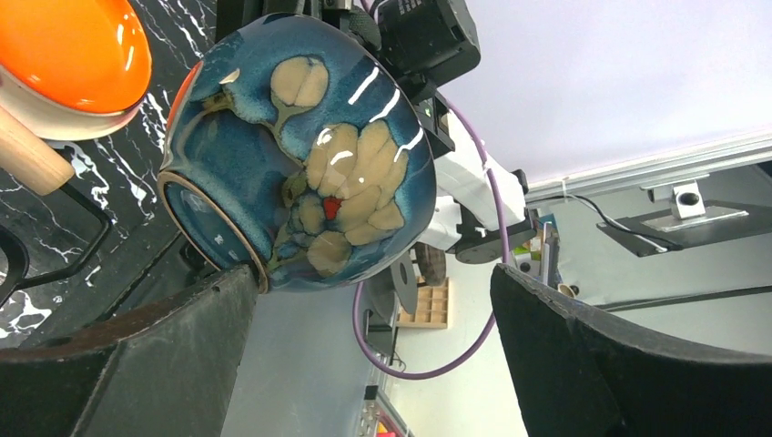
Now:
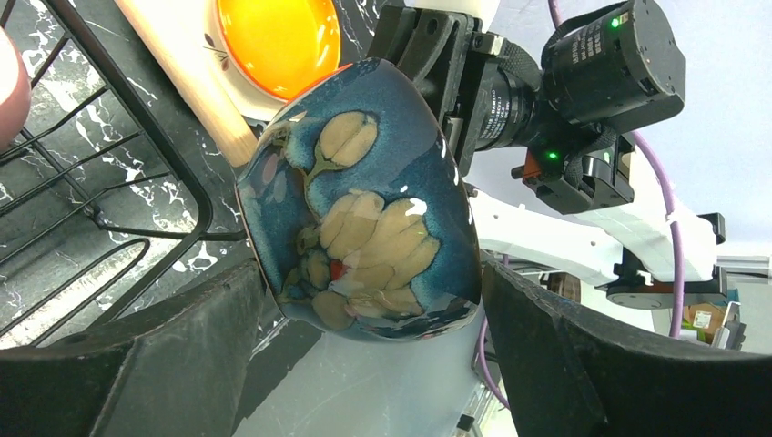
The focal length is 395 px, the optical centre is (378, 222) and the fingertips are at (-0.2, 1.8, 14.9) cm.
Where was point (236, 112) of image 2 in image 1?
[30, 134]
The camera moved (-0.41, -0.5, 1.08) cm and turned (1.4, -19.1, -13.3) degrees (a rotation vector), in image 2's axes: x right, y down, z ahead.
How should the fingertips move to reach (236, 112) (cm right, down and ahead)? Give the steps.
In image 1: (30, 134)
Lens distortion: small
Without the rotation = (30, 134) rotated by (-1.4, 19.1, 13.3) degrees = (238, 110)
Disparity in x = 238 - 236 = 2 px, too small to triangulate
Estimated depth: about 19.6 cm
Right of the camera = (x - centre x) * depth / focal length = (236 - 378) * 19.6 / 395 = -7.0 cm
Down from the camera = (y - centre y) * depth / focal length = (112 - 222) * 19.6 / 395 = -5.5 cm
From the fingertips = (right, down, depth) - fingertips = (-7.0, -5.5, 19.6) - (-0.2, 1.8, 14.9) = (-6.8, -7.3, 4.7) cm
Between the fingers? no
